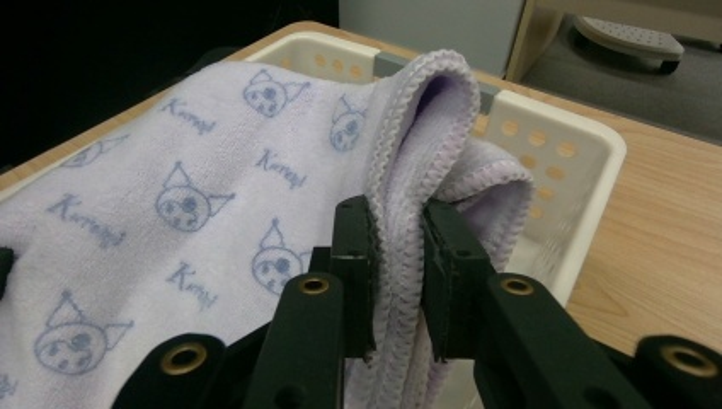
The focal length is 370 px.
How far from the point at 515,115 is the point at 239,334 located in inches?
6.55

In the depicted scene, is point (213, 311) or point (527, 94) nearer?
point (213, 311)

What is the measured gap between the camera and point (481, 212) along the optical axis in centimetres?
10.8

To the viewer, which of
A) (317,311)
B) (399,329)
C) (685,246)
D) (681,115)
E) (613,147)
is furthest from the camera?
(681,115)

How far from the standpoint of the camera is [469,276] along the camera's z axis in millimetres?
73

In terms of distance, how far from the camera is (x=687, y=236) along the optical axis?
23.1 centimetres

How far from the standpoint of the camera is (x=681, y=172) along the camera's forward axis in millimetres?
267

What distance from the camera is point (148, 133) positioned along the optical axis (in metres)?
0.145

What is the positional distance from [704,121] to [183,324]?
164.4cm

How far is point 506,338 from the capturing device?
60 millimetres

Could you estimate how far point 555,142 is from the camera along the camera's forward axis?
186 millimetres

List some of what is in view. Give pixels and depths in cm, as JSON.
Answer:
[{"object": "towel", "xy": [395, 256], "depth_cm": 9.1}]

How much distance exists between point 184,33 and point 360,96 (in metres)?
1.029

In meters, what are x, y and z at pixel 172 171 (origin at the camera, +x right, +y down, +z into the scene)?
(-0.070, -0.012, 0.138)

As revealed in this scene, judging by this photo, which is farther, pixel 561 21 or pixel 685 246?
pixel 561 21

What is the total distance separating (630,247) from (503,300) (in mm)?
214

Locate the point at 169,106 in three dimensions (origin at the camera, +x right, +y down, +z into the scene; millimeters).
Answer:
(-81, -41, 156)

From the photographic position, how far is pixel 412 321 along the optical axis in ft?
0.290
